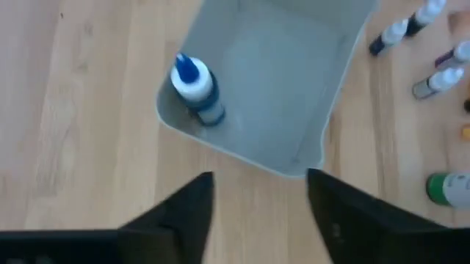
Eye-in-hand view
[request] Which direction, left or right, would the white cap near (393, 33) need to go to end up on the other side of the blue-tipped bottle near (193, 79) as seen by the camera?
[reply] left
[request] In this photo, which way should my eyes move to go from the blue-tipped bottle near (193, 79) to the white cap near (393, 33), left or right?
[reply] right
